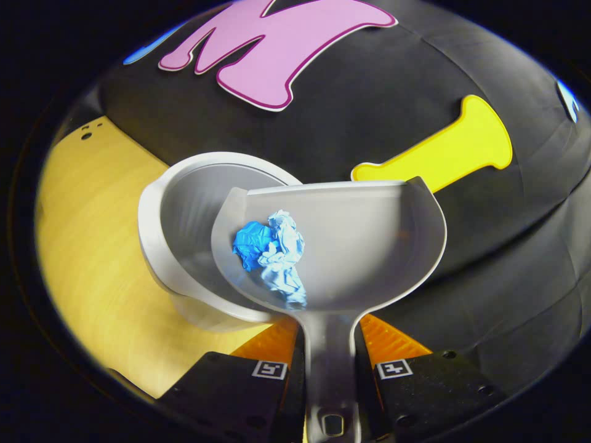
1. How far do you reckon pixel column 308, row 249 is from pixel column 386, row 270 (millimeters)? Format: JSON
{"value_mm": 73}
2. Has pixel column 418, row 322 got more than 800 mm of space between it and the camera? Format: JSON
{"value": false}
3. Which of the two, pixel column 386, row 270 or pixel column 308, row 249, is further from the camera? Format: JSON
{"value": "pixel column 308, row 249"}
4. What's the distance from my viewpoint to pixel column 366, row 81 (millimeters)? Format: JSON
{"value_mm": 198}
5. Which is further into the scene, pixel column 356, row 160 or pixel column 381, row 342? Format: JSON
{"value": "pixel column 356, row 160"}
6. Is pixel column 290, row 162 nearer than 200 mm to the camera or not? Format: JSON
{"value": false}
